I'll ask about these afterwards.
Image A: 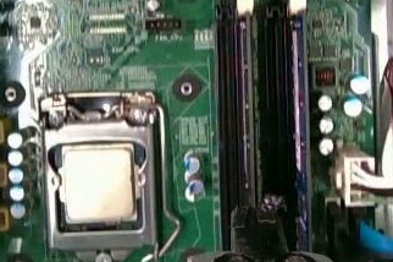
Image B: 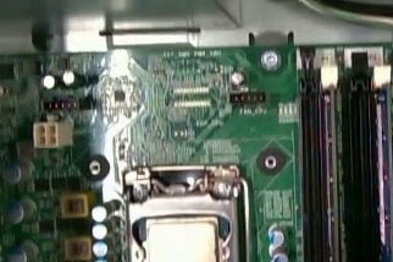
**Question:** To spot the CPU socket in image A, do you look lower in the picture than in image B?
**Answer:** no

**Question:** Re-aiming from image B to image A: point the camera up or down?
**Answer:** down

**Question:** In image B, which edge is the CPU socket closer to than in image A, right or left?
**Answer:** right

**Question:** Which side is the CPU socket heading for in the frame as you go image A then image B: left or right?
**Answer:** right

